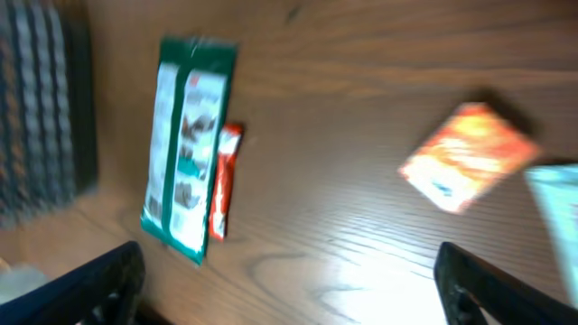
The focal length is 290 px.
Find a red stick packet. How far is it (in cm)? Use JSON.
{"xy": [231, 132], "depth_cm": 35.5}
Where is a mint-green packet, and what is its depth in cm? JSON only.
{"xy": [197, 59], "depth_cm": 37.5}
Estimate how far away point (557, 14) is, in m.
0.204
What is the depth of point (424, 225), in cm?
26.4
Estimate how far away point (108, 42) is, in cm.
49.1
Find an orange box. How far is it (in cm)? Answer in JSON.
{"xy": [476, 150], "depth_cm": 21.1}
